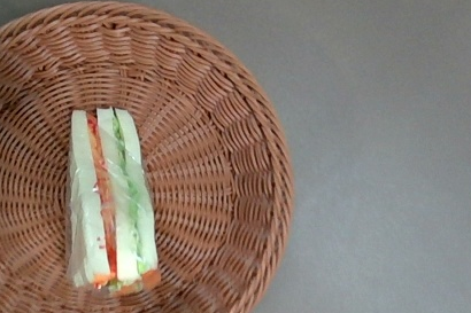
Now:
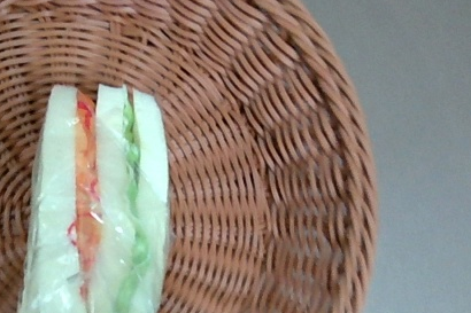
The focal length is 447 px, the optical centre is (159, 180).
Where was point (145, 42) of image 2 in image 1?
[142, 80]
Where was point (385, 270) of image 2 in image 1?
[319, 213]
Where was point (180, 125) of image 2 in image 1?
[169, 129]
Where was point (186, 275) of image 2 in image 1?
[184, 225]
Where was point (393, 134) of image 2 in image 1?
[318, 121]
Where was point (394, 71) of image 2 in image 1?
[315, 78]
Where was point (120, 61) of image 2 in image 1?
[128, 93]
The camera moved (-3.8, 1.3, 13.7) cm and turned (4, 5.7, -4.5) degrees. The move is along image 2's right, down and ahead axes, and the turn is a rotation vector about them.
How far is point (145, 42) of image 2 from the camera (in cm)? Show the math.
Same point in image 1: (142, 80)
Lens distortion: small
With the camera's turn undone = (142, 80) rotated by (-4, -5.7, 4.5) degrees = (104, 109)
Parallax in y = 109 - 42 = 67 px
Pixels from centre = 109 - 180 = -71 px
Depth = (focal length * move down - pixels from centre * move ahead) / parallax = (447 * 1.3 - (-71) * 13.7) / 67 = (581.1 - (-972.7)) / 67 = 1553.8 / 67 = 23.2 cm
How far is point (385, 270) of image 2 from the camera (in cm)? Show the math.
Same point in image 1: (319, 213)
Lens distortion: small
With the camera's turn undone = (319, 213) rotated by (-4, -5.7, 4.5) degrees = (267, 254)
Parallax in x = 267 - 385 = -118 px
Pixels from centre = 267 - 159 = 108 px
Depth = (focal length * move right - pixels from centre * move ahead) / parallax = (447 * (-3.8) - 108 * 13.7) / (-118) = (-1698.6 - 1479.6) / (-118) = -3178.2 / (-118) = 26.9 cm
